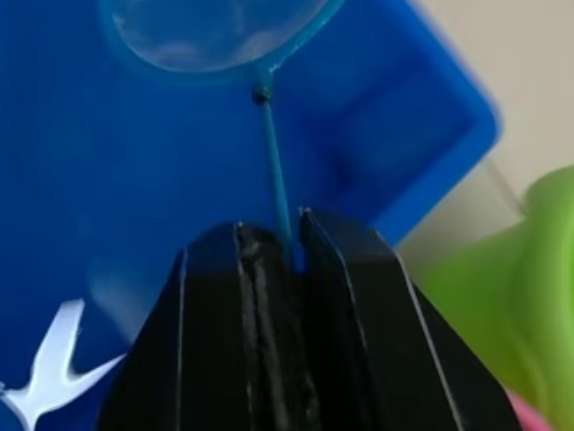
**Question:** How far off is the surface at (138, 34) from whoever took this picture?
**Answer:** Approx. 192 millimeters.

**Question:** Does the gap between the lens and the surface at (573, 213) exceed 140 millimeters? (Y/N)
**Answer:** Y.

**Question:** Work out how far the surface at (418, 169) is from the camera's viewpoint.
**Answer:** Approx. 251 millimeters.

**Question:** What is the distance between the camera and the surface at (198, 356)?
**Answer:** Approx. 64 millimeters.

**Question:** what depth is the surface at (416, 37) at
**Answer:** Approx. 241 millimeters.

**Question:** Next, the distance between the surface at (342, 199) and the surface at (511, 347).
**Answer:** Approx. 80 millimeters.

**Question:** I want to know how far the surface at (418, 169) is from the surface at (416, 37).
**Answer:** Approx. 47 millimeters.

